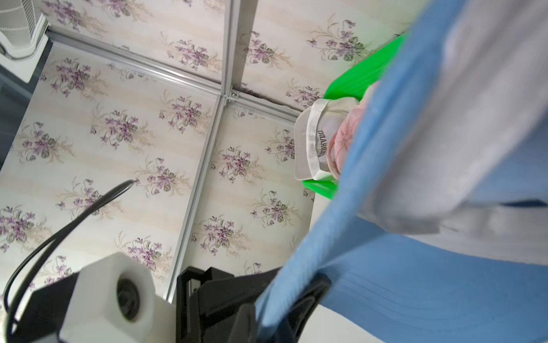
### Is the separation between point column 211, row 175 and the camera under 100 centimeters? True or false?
True

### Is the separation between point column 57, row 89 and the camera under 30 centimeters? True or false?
False

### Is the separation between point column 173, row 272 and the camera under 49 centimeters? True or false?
False

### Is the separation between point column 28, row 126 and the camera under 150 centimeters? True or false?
True

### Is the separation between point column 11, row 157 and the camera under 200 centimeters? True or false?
True

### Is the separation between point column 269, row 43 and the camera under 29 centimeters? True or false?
False

